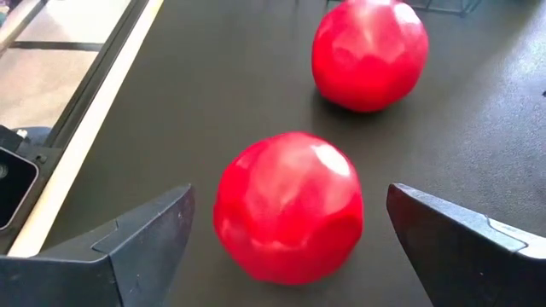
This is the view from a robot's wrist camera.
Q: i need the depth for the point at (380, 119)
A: That's 19 centimetres.
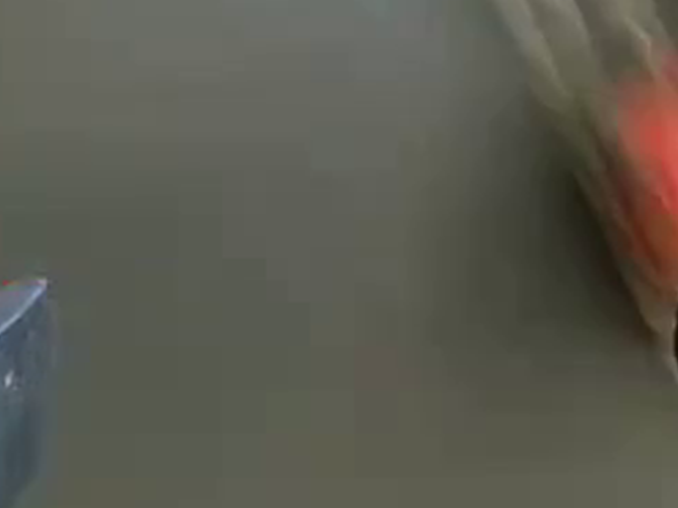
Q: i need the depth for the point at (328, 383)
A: That's 22 centimetres.
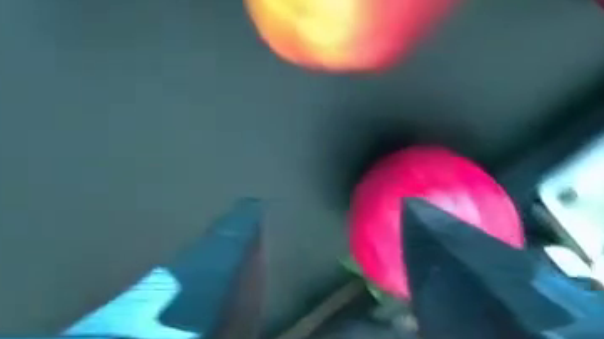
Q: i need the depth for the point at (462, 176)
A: That's 22 centimetres.
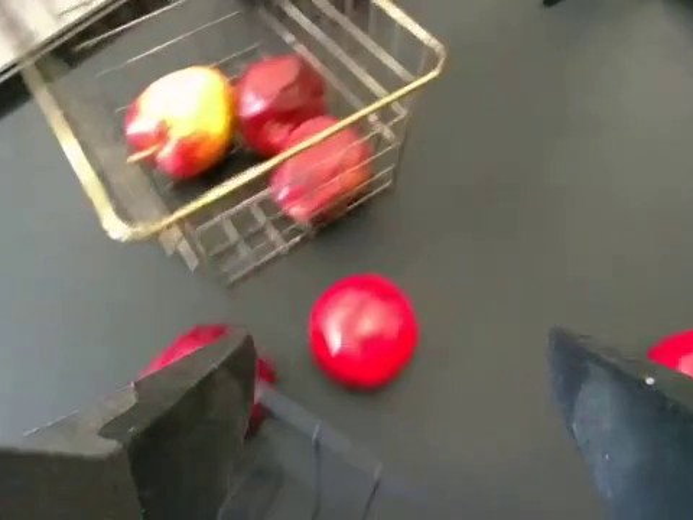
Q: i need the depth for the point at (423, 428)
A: That's 30 centimetres.
